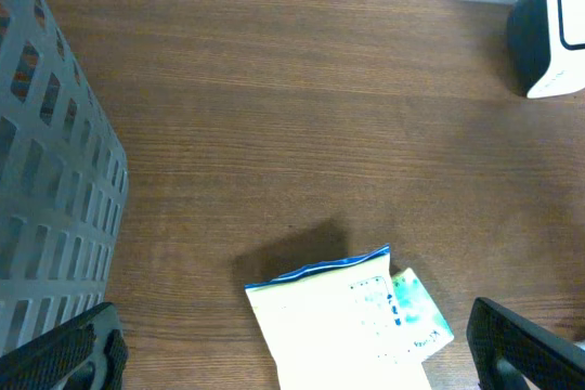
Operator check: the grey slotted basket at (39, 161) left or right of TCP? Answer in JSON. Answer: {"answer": "left"}
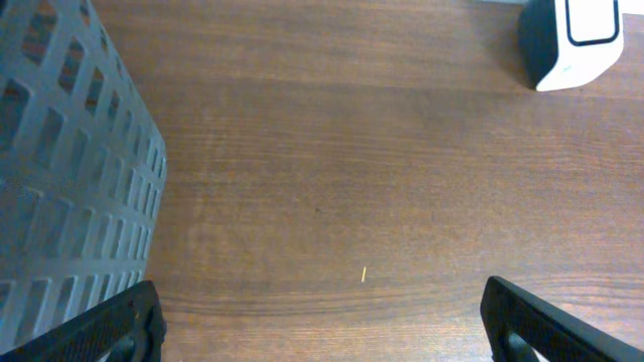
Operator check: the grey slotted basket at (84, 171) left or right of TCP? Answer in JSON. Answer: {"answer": "left"}
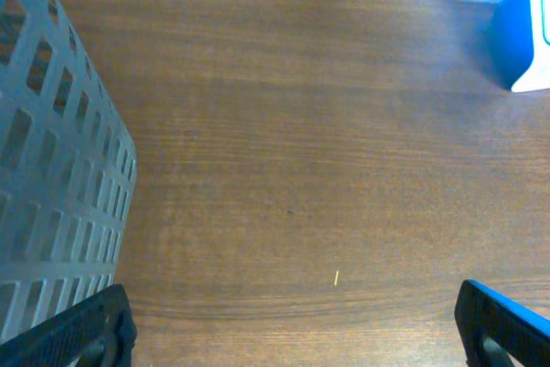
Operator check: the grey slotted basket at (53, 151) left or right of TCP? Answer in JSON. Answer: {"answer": "left"}
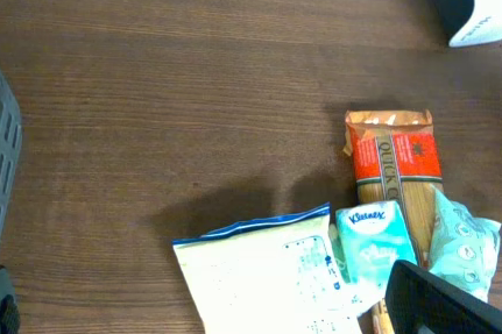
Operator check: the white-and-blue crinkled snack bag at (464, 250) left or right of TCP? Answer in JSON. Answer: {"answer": "right"}
